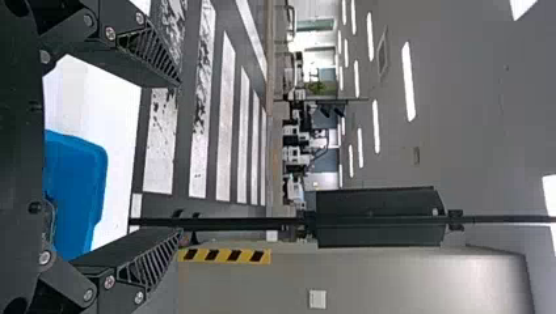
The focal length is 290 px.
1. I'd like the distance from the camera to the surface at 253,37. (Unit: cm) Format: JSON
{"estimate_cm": 575.1}
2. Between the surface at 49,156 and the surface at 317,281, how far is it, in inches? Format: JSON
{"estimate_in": 84.4}
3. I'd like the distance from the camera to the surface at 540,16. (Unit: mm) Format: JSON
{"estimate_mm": 1910}
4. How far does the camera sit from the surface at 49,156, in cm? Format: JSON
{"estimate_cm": 42.9}
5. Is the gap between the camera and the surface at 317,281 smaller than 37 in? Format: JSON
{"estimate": false}
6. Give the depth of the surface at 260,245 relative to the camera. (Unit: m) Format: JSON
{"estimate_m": 2.639}
